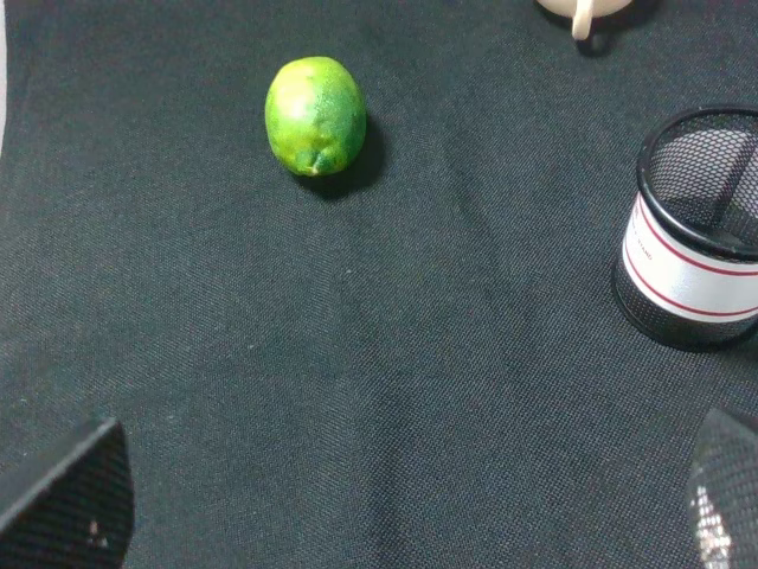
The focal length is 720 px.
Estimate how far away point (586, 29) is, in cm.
50.2
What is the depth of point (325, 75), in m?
0.439
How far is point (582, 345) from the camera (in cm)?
39.0
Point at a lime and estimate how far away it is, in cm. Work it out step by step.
Position in the image: (316, 115)
Endpoints: (315, 57), (315, 176)
Size in pixels = 176 − 57 = 119 px
Actual size ≈ 7.5 cm
Distance = focal length × actual size / size in pixels = 720 × 7.5 / 119 = 45.4 cm
